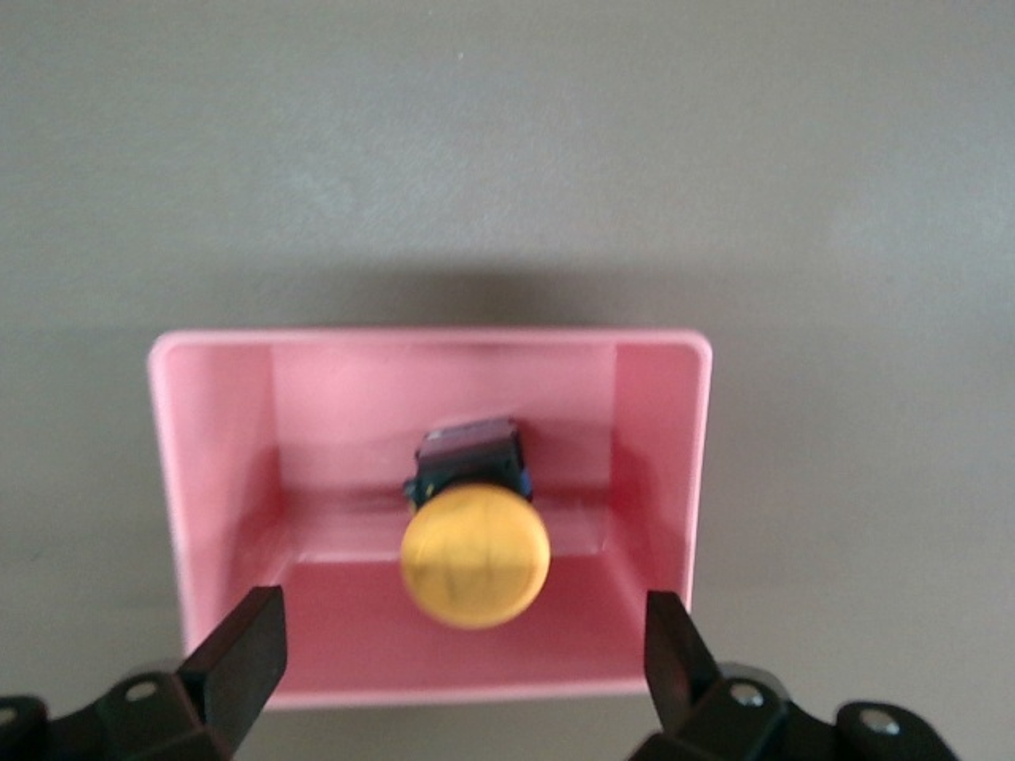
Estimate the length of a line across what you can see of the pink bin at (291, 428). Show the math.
Real size ≈ 14.3 cm
Opposite edges: (170, 520), (695, 513)
Size in the image = sqrt((695 - 170)^2 + (520 - 513)^2) = 525 px
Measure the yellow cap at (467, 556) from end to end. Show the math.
Real size ≈ 3.8 cm
Opposite edges: (402, 556), (549, 556)
Size in the image = 549 - 402 = 147 px
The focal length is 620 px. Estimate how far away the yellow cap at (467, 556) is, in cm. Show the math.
Distance = focal length * real size / size in the image = 620 * 3.8 / 147 = 16.0 cm
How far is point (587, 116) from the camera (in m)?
0.213
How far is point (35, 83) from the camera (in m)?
0.197
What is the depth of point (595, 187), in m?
0.218
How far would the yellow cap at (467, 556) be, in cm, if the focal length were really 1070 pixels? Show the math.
Distance = focal length * real size / size in the image = 1070 * 3.8 / 147 = 27.7 cm
